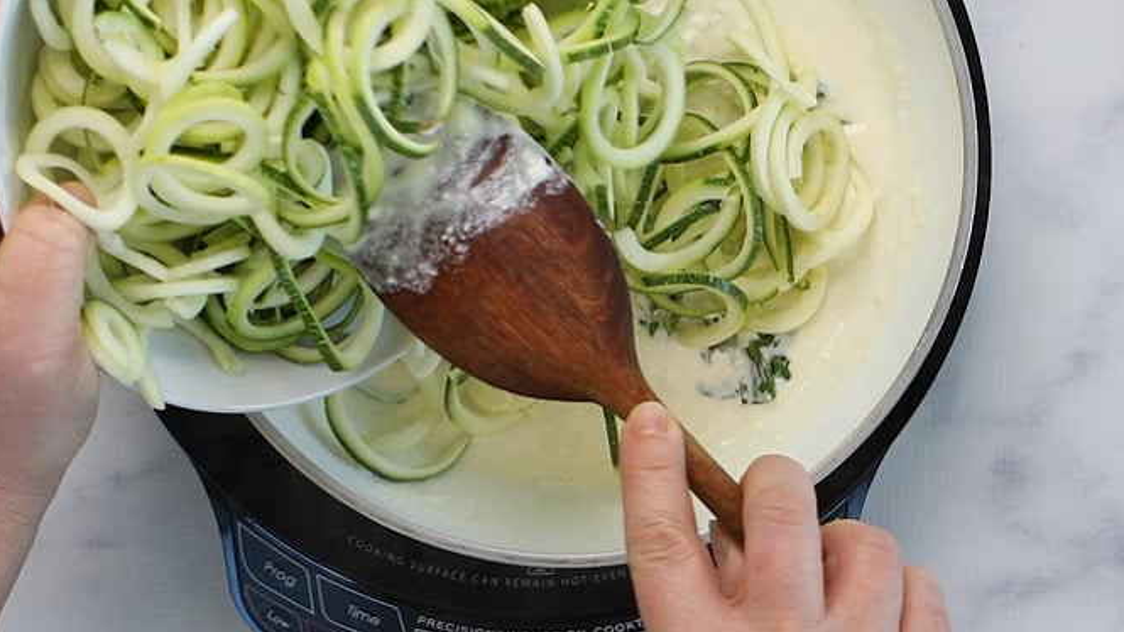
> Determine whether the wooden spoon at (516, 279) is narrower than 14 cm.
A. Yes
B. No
A. Yes
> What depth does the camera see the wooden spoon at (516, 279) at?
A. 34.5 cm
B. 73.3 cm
B. 73.3 cm
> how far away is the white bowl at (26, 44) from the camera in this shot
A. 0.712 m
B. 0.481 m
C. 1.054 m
A. 0.712 m
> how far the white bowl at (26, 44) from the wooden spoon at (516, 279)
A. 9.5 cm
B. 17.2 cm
B. 17.2 cm
